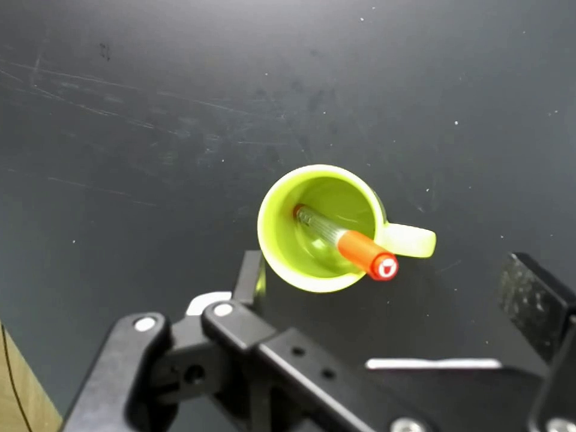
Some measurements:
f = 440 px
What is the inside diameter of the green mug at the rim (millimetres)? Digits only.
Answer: 78
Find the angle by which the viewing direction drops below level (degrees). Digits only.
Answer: 75
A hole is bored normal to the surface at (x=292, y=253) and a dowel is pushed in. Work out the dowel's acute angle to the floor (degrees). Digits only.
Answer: 1
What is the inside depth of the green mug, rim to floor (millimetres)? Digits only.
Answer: 94
